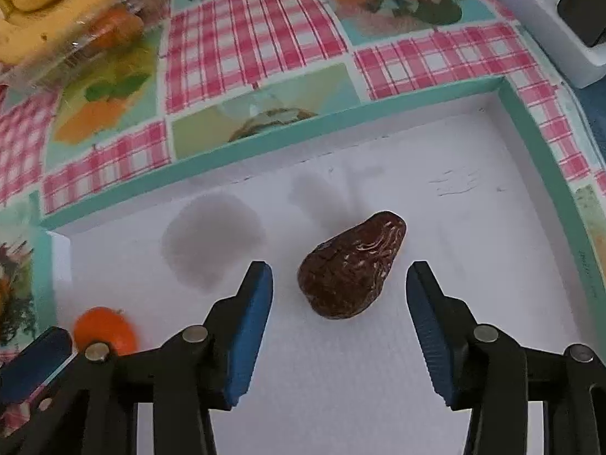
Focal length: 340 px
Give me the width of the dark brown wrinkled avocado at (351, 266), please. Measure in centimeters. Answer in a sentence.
Width-wise, the dark brown wrinkled avocado at (351, 266) comes in at 3.1 centimeters.
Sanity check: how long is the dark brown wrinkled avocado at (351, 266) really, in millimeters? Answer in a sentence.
The actual length of the dark brown wrinkled avocado at (351, 266) is close to 47 millimeters.
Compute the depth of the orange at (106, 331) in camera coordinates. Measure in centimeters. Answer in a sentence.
The camera sees the orange at (106, 331) at a depth of 12.9 centimeters.
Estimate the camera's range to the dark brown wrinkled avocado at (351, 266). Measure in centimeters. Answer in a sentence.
From the lens, the dark brown wrinkled avocado at (351, 266) is about 13.2 centimeters away.
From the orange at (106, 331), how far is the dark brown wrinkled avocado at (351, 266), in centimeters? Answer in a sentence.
The orange at (106, 331) and the dark brown wrinkled avocado at (351, 266) sit about 12.8 centimeters from each other.
